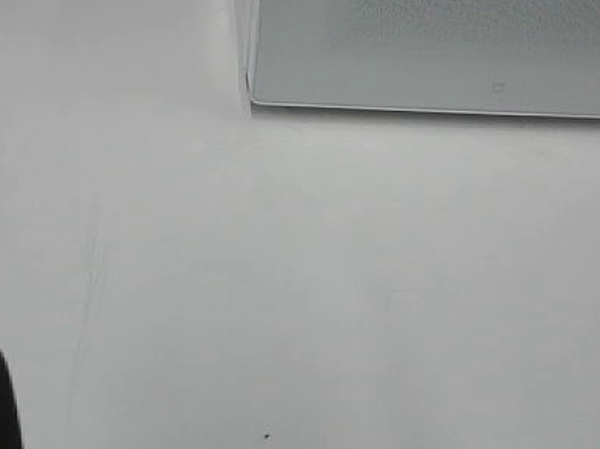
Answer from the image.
Pixel (231, 391) has a depth from the camera of 363 millimetres.
The direct distance between pixel (253, 205) and pixel (531, 355) works out to 173 millimetres.
From the viewpoint of this photo, pixel (456, 319) is 392 millimetres away.
Pixel (253, 205) is at a depth of 438 millimetres.
